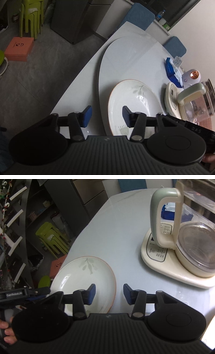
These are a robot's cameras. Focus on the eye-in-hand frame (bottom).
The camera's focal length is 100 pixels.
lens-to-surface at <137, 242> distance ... 292 millimeters.
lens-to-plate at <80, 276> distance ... 212 millimeters.
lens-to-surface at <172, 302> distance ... 69 millimeters.
